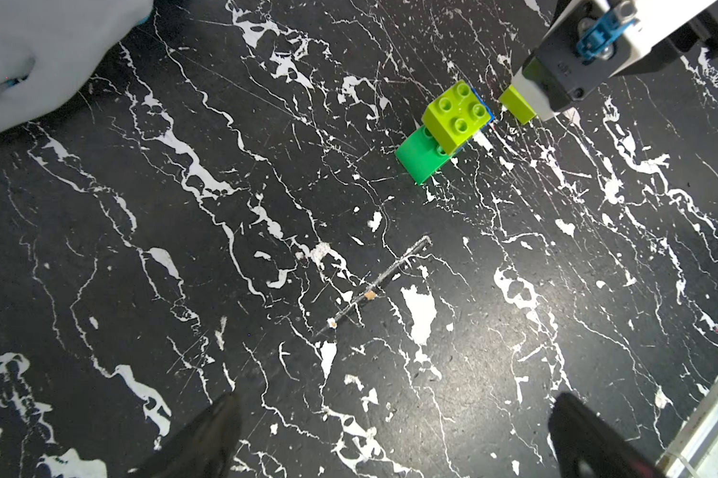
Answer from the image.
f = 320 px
Reading the picture downward from its upper edge, which comes last, the lime-green lego brick seen at <458, 115> or the grey glove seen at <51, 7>?
(A) the grey glove
(B) the lime-green lego brick
(B) the lime-green lego brick
Were the grey glove swapped with the lime-green lego brick seen at <458, 115>, would the grey glove move toward the left side of the frame?
(A) yes
(B) no
(B) no
If you widened the canvas to add room next to the grey glove on the side away from the lime-green lego brick seen at <458, 115>, which edge would you extend, left or right?
(A) left
(B) right
(A) left
Sweeping upward from the bottom border of the picture, would the grey glove be reached before the lime-green lego brick seen at <458, 115>?
(A) no
(B) yes
(A) no
